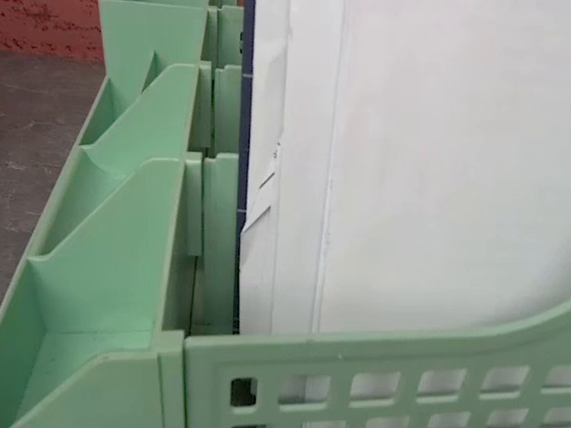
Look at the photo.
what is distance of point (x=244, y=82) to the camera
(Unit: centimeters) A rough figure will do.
18
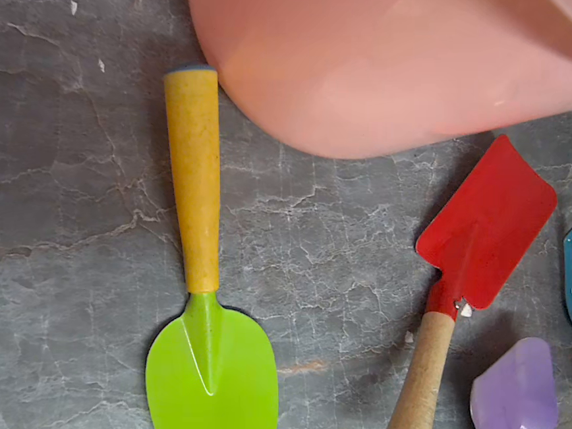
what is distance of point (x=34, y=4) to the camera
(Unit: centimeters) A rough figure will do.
21
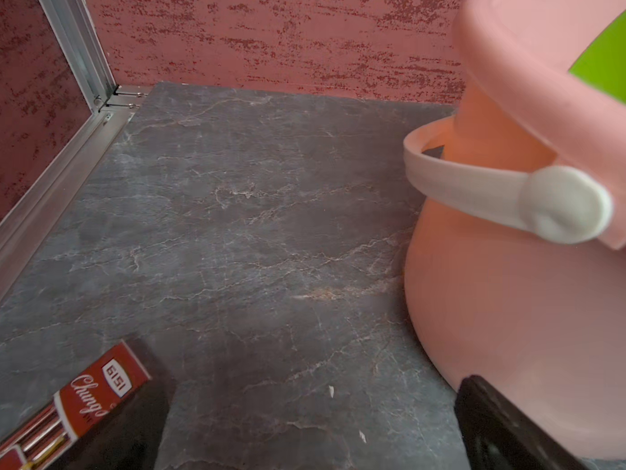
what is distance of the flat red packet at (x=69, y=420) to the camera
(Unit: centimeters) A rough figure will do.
17
